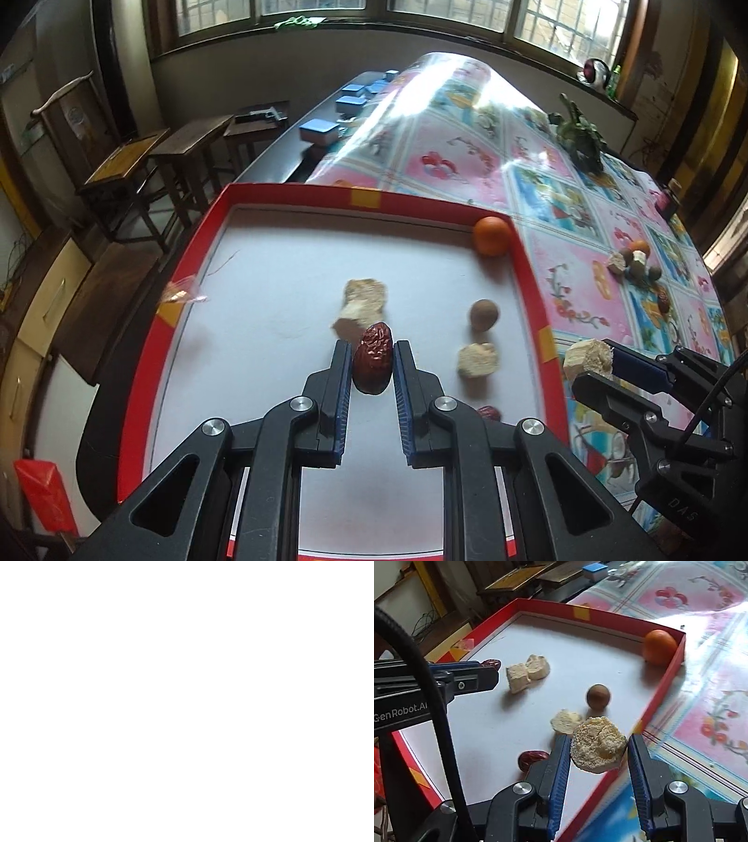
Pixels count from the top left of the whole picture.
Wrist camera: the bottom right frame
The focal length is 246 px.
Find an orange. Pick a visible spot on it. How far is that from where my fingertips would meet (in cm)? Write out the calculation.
Where the fingertips would meet: at (596, 747), depth ~ 12.9 cm
Orange: at (659, 646), depth ~ 22.6 cm
Ahead = object depth - fingertip depth = 22.6 - 12.9 = 9.7 cm
Right of the fingertips ~ 6.0 cm
Down from the fingertips ~ -6.8 cm
Distance = sqrt(ahead**2 + right**2 + down**2) = sqrt(9.7**2 + 6.0**2 + (-6.8)**2) = 13.3 cm
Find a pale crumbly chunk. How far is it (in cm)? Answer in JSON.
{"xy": [599, 749], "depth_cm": 11.6}
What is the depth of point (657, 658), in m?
0.23
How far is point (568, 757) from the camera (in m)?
0.11
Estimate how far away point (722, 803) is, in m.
0.07
